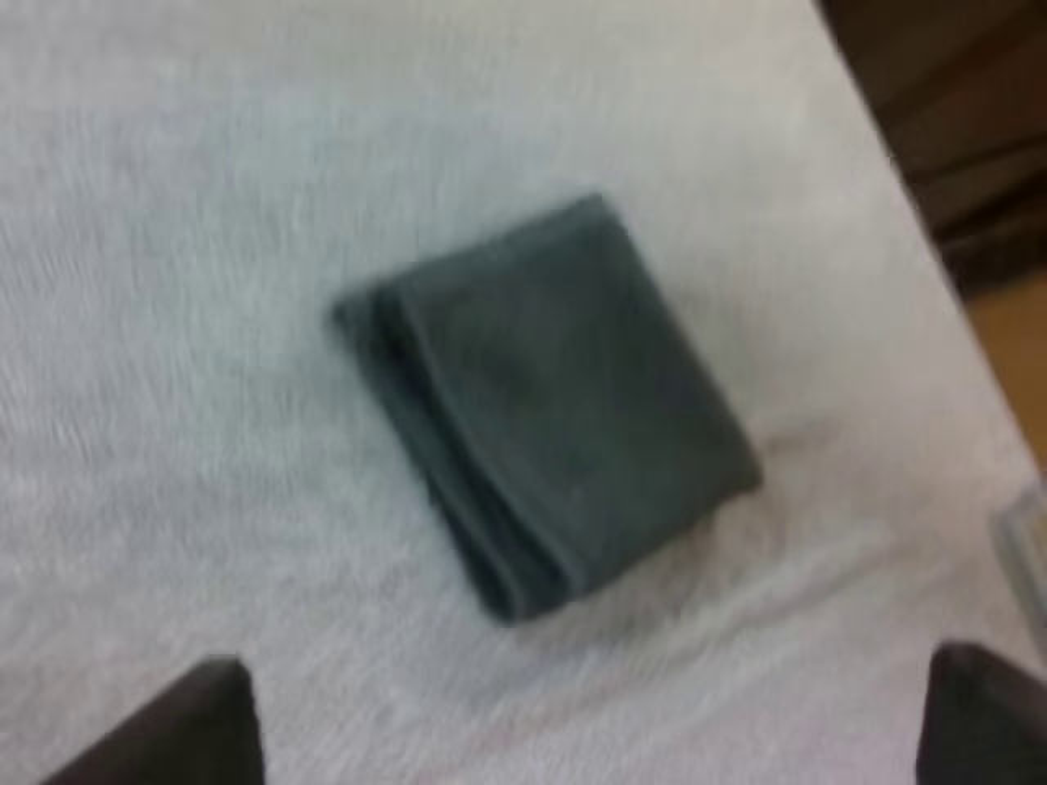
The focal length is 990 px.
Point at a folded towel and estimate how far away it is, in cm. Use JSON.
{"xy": [548, 401], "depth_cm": 38.1}
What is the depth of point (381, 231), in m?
0.377
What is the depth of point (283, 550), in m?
0.308
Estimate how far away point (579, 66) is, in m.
0.485
